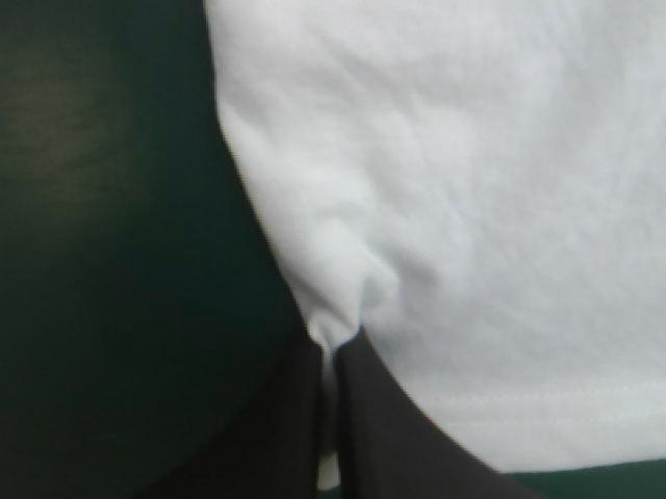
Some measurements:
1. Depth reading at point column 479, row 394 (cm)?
12.4 cm
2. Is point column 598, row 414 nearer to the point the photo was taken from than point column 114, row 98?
no
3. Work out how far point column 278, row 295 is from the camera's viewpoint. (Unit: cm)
10.8 cm
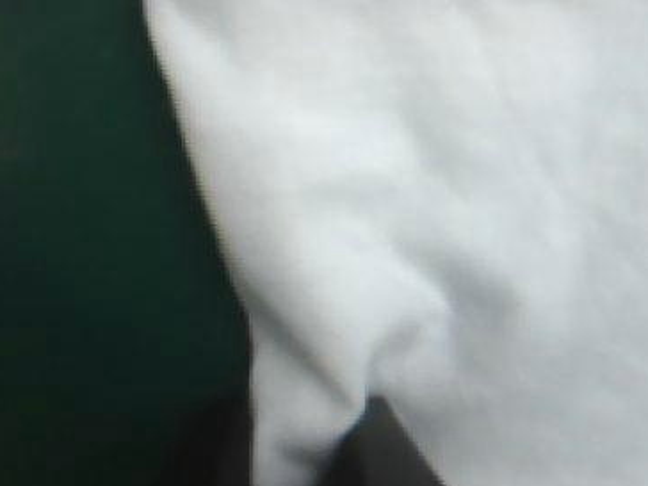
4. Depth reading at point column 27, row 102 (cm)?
9.4 cm
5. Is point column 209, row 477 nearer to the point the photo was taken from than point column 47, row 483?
yes
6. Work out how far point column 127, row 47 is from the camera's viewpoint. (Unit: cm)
9.2 cm
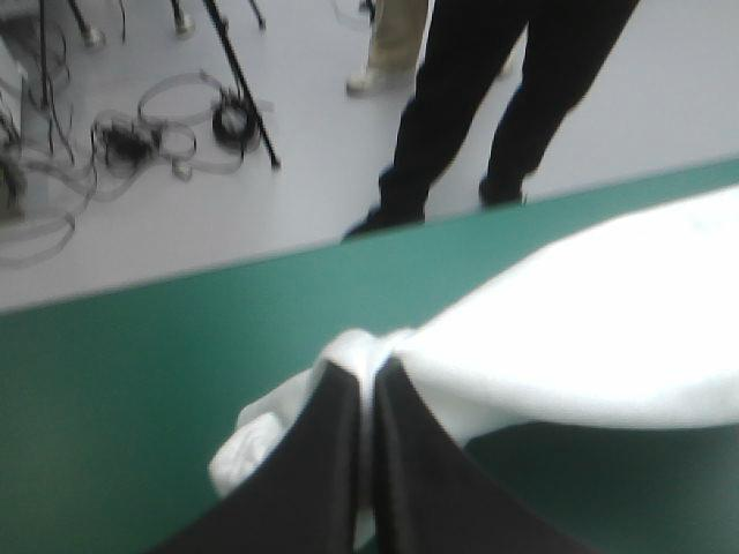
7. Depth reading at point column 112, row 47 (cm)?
251.4 cm
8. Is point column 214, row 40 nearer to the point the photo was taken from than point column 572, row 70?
no
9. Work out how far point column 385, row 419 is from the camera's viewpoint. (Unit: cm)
9.0 cm
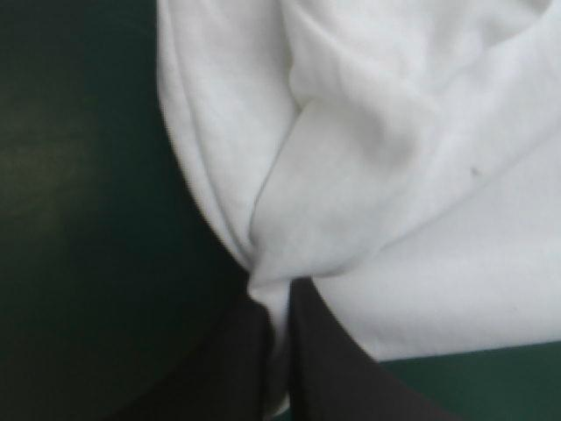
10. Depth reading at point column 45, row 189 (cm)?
10.5 cm
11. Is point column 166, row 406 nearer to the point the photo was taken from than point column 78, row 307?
yes
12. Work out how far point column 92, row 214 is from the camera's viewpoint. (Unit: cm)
10.7 cm
